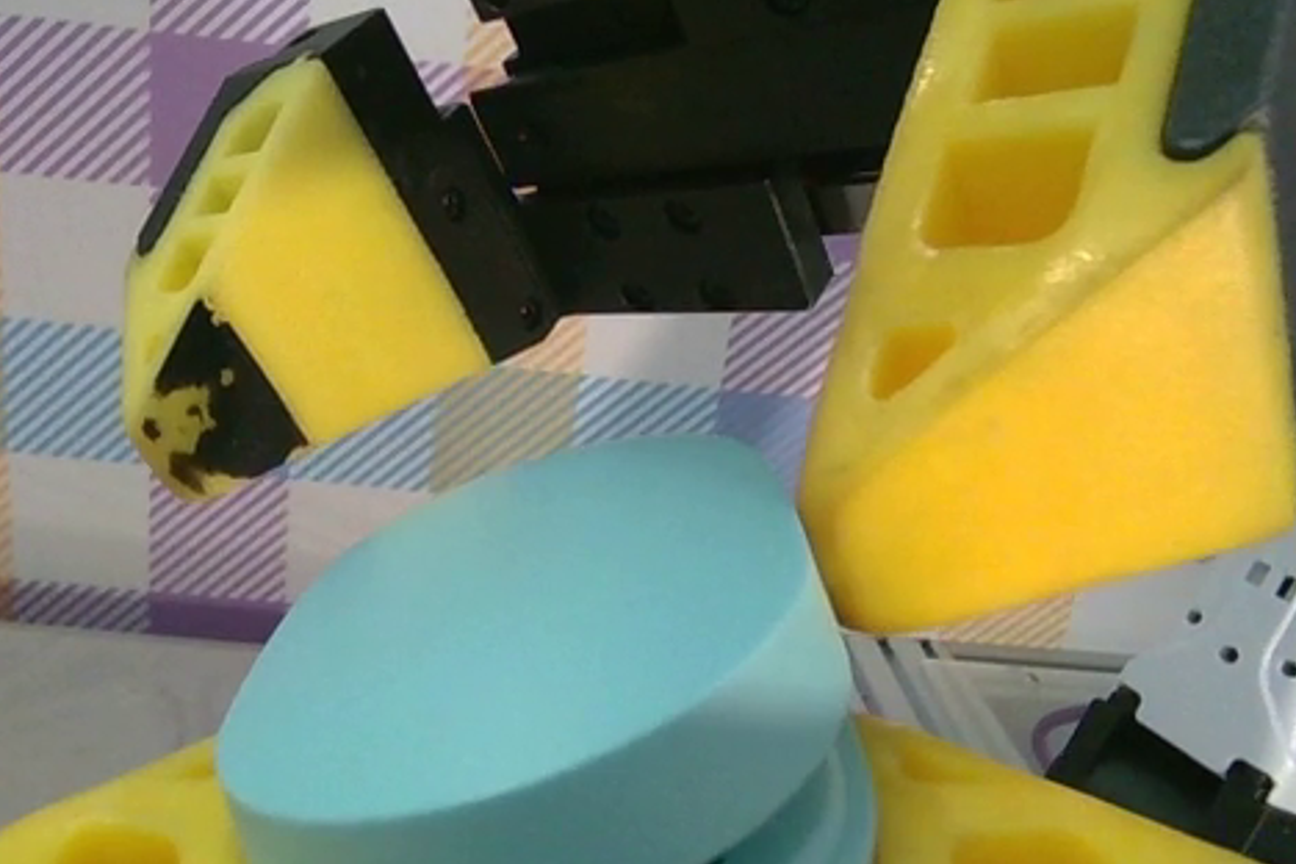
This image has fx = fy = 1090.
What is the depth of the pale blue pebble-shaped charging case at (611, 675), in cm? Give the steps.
True size ≈ 3.6 cm
Opposite edges: (230, 803), (827, 604)
Size in pixels = √((827 − 230)² + (803 − 604)²) = 629 px
Distance from the camera = focal length × true size / size in pixels = 1090 × 3.6 / 629 = 6.2 cm
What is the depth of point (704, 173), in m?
0.164
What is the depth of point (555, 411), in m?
0.682
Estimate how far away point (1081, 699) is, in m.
0.689
